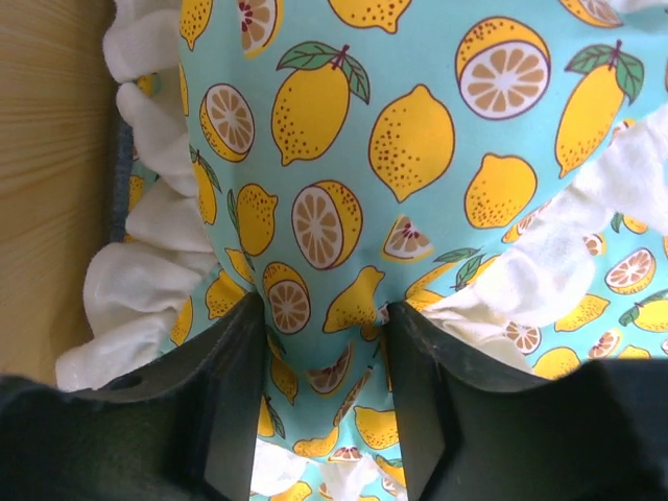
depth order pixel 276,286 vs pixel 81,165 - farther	pixel 81,165
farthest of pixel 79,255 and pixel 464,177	pixel 79,255
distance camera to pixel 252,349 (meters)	0.113
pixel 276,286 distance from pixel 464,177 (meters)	0.059
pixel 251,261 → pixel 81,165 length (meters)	0.088
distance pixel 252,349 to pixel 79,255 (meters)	0.101
